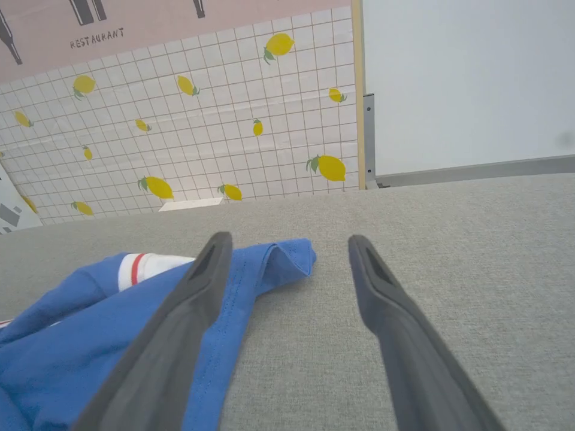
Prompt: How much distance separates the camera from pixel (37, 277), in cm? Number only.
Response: 33.1

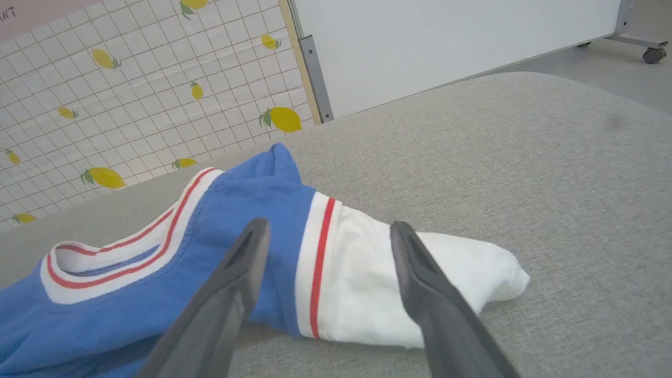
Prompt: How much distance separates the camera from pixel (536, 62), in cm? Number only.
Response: 122.3

